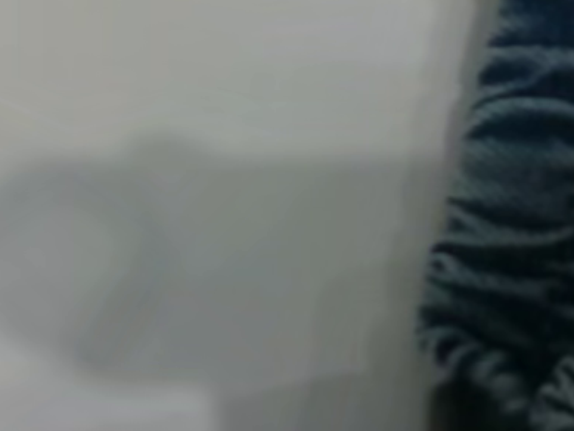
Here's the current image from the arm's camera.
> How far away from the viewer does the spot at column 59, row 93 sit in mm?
117 mm
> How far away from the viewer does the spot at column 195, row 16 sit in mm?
117 mm
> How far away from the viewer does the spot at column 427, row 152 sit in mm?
121 mm
